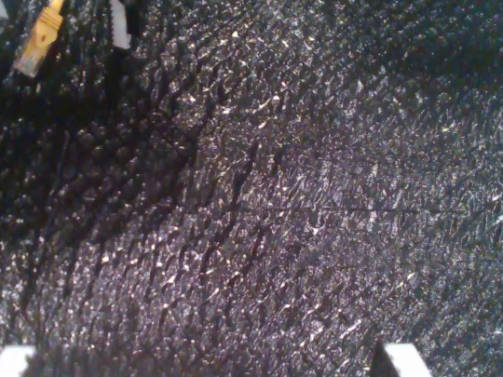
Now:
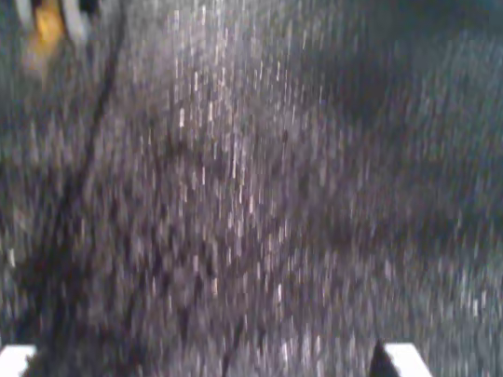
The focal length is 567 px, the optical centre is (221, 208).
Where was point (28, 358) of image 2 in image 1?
on the gripper
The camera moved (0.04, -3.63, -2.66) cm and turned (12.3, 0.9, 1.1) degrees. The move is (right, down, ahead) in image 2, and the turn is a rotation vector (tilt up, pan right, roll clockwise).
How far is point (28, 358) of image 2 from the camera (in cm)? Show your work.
Same point in image 1: it moves with the camera, so can't triangulate
Estimated depth ≈ 12.0 cm
